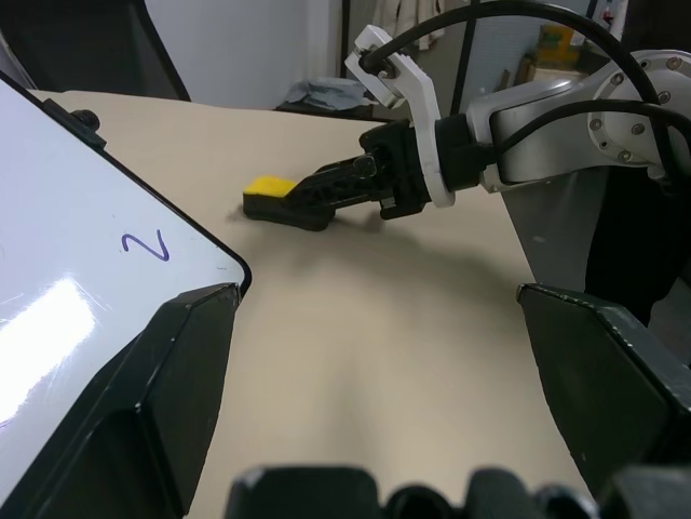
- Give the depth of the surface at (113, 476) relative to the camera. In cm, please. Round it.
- The surface at (113, 476) sits about 6 centimeters away.
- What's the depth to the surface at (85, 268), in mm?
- Its depth is about 177 millimeters.
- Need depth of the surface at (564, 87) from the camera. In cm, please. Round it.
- That's 23 centimeters.
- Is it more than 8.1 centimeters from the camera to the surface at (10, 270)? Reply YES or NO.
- YES
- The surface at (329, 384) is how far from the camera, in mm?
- It's about 209 millimeters away.
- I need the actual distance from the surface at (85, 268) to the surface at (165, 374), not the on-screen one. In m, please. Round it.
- Best guess: 0.14 meters.
